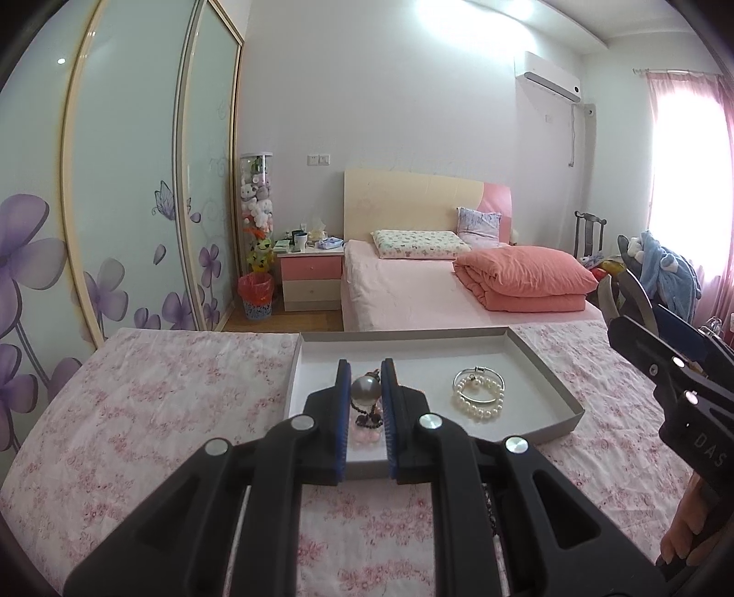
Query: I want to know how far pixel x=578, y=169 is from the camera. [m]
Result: Roughly 2.2 meters from the viewpoint.
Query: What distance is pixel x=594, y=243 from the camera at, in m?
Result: About 2.1 meters.
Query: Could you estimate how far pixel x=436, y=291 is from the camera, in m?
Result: 1.4 meters from the camera.
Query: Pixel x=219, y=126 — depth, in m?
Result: Looks like 1.5 meters.
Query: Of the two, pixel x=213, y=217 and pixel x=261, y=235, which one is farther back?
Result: I'd go with pixel x=261, y=235.
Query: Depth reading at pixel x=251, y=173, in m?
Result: Close to 1.8 meters.
